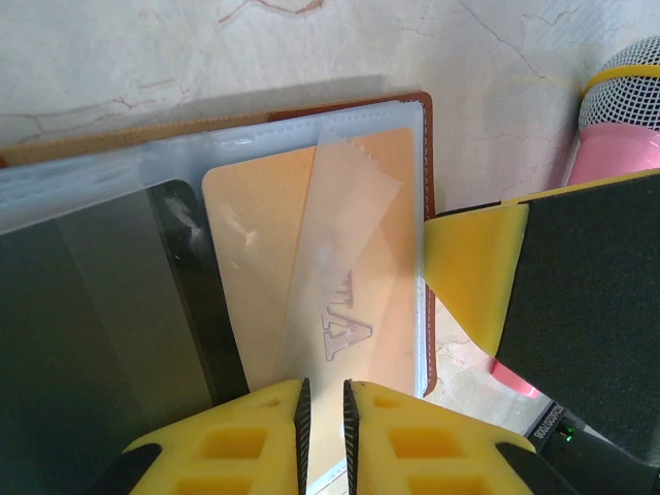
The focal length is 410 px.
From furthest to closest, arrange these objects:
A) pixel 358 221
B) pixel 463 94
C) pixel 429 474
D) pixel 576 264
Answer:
1. pixel 463 94
2. pixel 358 221
3. pixel 576 264
4. pixel 429 474

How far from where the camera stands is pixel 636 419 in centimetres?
7.6

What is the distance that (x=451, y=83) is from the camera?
0.13 meters

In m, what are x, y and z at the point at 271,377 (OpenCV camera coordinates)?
(-0.012, 0.030, 0.095)

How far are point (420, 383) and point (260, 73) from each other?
11.7 cm

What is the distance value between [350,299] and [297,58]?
6.0 cm

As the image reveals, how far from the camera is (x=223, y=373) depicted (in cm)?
8.4

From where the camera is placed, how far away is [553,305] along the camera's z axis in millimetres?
83

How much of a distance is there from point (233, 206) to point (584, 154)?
0.19 metres

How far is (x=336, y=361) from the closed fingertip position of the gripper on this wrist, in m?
0.02

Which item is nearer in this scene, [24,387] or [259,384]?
[24,387]

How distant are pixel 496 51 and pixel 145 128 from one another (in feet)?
0.41

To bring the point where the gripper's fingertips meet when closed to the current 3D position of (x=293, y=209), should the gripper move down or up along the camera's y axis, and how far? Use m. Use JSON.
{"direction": "up", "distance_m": 0.044}

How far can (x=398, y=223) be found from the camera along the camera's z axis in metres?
0.11

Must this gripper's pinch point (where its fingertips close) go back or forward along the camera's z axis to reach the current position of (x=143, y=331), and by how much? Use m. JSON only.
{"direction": "back", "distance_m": 0.021}

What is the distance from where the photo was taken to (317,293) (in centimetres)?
10.0

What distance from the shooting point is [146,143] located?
0.220 ft

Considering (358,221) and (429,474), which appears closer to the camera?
(429,474)

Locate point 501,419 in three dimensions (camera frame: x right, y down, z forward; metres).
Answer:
(0.102, 0.098, 0.232)

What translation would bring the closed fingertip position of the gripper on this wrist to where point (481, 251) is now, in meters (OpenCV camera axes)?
(0.036, -0.035, 0.001)

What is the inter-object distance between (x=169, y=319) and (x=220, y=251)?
16 mm

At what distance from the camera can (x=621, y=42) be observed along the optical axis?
0.23 meters

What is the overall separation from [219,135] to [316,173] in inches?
0.97

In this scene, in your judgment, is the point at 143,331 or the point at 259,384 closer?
the point at 143,331

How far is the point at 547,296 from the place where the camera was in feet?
0.27

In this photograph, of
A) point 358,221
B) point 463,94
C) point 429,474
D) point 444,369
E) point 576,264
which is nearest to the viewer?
point 429,474

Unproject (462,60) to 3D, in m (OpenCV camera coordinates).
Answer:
(0.044, -0.060, 0.128)
